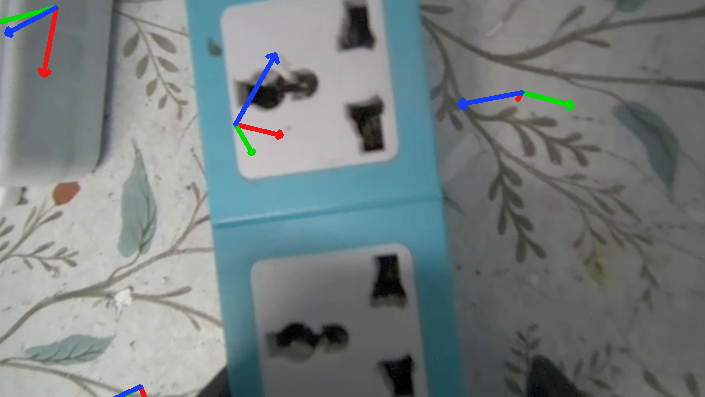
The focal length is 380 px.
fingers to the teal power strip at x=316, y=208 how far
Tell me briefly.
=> My estimate: 4.7 cm.
